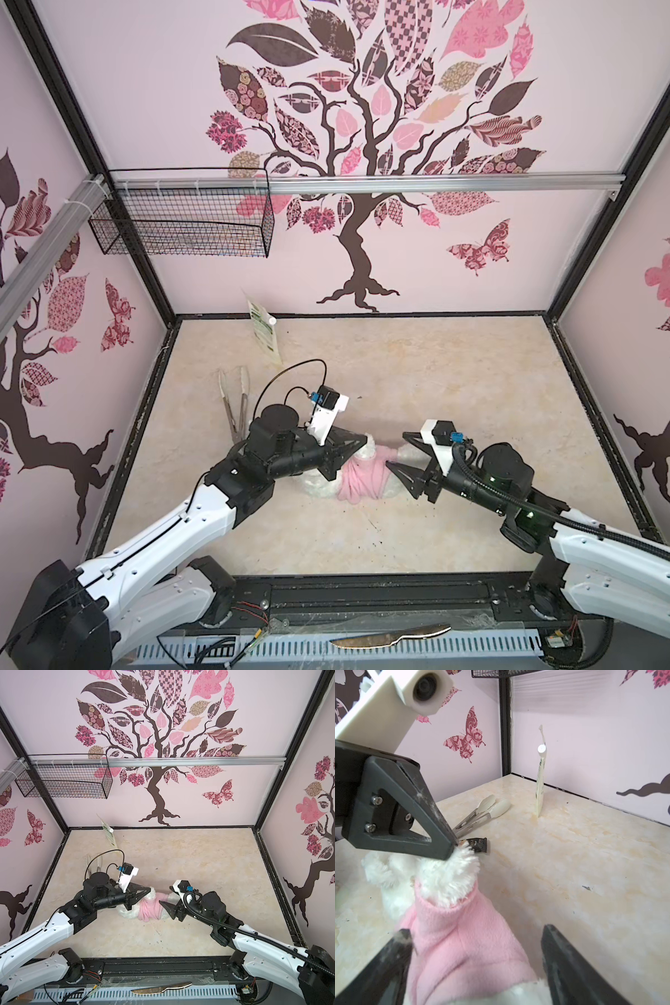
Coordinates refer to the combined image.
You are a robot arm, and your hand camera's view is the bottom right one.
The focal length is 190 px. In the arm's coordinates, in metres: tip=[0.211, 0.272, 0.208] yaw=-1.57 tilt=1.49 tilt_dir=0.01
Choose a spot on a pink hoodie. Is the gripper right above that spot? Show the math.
Pink hoodie: at (465, 948)
Where the gripper would land: (482, 982)
Gap right in the picture ≈ -0.011 m
Gap up in the picture ≈ 0.017 m
Picture right, in the arm's axes = (cos(yaw), sin(yaw)) = (cos(-1.57), sin(-1.57)) = (0.001, -1.000)
Picture up, in the arm's axes = (-sin(yaw), cos(yaw)) = (1.000, 0.001)
Move = gap right × picture right + gap up × picture up = -0.011 × (0.001, -1.000) + 0.017 × (1.000, 0.001) = (0.017, 0.011) m
New position = tip + move = (0.211, 0.272) + (0.017, 0.011) = (0.228, 0.283) m
Distance to move = √(0.017² + 0.011²) = 0.02025 m
Lined up (within 0.02 m)? 0.02025 ≥ 0.02, so no
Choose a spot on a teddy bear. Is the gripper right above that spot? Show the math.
Teddy bear: at (448, 878)
Where the gripper would land: (482, 982)
Gap right in the picture ≈ -0.019 m
Gap up in the picture ≈ 0.042 m
Picture right, in the arm's axes = (cos(yaw), sin(yaw)) = (cos(-1.57), sin(-1.57)) = (0.001, -1.000)
Picture up, in the arm's axes = (-sin(yaw), cos(yaw)) = (1.000, 0.001)
Move = gap right × picture right + gap up × picture up = -0.019 × (0.001, -1.000) + 0.042 × (1.000, 0.001) = (0.042, 0.019) m
New position = tip + move = (0.211, 0.272) + (0.042, 0.019) = (0.253, 0.291) m
Distance to move = √(0.042² + 0.019²) = 0.046 m
Lined up (within 0.02 m)? 0.046 ≥ 0.02, so no
